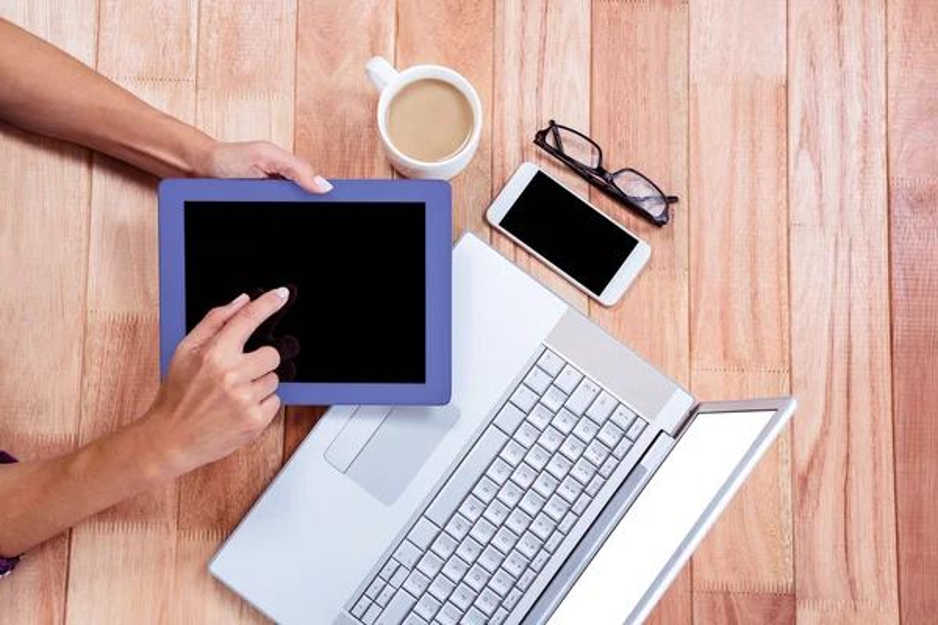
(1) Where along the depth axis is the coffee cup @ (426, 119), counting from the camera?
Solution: I'd say 105.8 cm.
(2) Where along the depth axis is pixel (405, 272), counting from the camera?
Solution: I'd say 101.3 cm.
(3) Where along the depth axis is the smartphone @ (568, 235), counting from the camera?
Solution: I'd say 110.0 cm.
